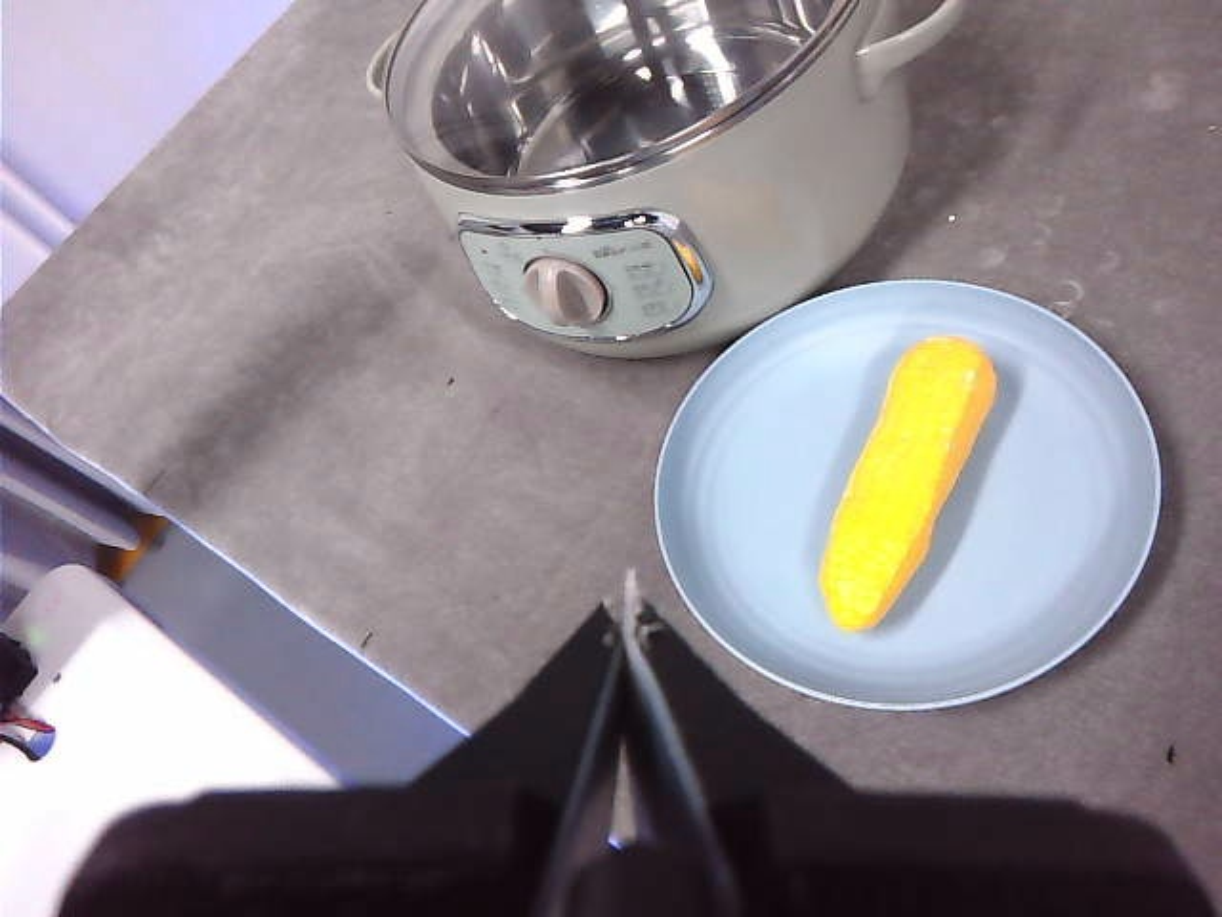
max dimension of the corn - 13.1 centimeters
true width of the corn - 3.8 centimeters
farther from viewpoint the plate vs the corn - the plate
